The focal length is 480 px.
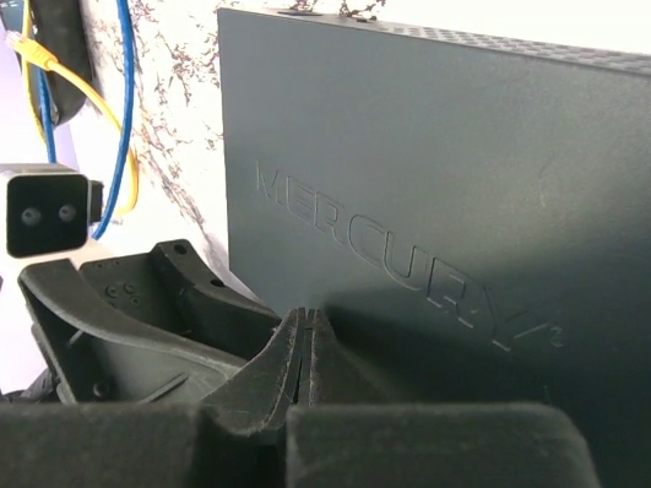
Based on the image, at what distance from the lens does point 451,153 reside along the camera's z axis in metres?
0.09

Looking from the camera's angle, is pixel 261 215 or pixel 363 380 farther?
pixel 261 215

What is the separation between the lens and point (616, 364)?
7.7 cm

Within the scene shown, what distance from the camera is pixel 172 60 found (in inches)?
10.19

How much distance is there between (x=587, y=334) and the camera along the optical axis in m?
0.08

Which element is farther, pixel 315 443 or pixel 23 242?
pixel 23 242

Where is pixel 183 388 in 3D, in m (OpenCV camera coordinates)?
(-0.055, 0.056, 0.184)

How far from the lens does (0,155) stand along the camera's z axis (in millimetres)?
538

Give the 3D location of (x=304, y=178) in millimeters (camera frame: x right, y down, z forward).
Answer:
(-6, -19, 139)

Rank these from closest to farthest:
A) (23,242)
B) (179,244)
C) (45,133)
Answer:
(23,242) < (179,244) < (45,133)

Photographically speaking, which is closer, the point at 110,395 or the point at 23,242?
the point at 110,395

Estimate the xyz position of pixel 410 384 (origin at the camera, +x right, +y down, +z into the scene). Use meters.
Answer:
(0.022, 0.036, 0.123)

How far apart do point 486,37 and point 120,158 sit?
288mm

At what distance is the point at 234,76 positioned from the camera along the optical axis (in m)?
0.16

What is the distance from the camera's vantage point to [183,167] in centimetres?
28.7

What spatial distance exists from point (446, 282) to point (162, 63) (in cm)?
23.2

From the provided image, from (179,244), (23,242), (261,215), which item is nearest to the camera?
(261,215)

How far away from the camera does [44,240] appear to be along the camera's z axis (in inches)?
9.46

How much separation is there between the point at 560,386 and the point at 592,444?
0.01 meters

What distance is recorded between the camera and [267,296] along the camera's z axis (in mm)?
178

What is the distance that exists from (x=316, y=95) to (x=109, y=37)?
283mm

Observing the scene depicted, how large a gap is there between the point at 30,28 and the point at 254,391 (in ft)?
1.30

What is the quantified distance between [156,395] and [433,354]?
0.405ft
